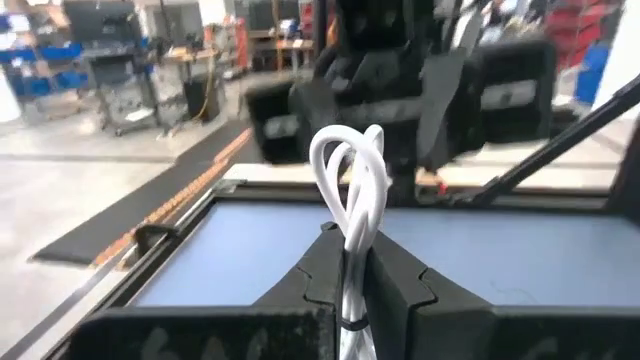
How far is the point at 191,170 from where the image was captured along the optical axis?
2930mm

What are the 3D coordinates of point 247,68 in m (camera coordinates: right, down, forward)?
(-1.049, -1.596, 4.501)

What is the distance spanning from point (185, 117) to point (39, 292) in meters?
2.96

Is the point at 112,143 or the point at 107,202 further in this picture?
the point at 112,143

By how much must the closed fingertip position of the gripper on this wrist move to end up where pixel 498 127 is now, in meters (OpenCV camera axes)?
(0.094, -0.052, 0.081)

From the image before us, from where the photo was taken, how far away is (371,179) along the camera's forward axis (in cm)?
9.8

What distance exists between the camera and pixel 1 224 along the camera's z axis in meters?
2.26

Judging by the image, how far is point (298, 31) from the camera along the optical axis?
4260 millimetres

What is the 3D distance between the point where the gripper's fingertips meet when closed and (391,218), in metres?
0.48

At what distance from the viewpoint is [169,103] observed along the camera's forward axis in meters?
4.30

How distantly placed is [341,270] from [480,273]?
42.9cm

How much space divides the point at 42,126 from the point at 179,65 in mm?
2282

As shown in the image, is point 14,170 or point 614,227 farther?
point 14,170

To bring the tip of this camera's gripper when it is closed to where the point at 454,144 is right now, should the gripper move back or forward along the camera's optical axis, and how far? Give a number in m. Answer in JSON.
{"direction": "forward", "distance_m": 0.079}

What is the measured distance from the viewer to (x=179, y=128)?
4136mm

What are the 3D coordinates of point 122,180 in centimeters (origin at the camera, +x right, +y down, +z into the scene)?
(-176.5, -2.2, 283.1)

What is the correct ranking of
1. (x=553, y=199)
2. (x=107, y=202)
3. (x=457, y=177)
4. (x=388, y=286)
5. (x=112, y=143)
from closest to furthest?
1. (x=388, y=286)
2. (x=553, y=199)
3. (x=457, y=177)
4. (x=107, y=202)
5. (x=112, y=143)

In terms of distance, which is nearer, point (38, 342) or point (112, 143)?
point (38, 342)

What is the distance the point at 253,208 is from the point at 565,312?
61.5 cm

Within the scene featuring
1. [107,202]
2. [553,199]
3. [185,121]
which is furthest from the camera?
[185,121]

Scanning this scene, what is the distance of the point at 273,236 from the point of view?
54.3 cm

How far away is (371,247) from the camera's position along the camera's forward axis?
8.7cm

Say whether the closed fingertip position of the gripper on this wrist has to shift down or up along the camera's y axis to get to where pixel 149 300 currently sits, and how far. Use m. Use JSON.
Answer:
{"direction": "down", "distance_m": 0.137}

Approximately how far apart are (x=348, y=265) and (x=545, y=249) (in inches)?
19.94

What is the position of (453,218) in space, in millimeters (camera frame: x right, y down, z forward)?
(226, 61, 558)

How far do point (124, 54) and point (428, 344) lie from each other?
4.82 metres

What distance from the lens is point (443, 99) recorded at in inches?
6.73
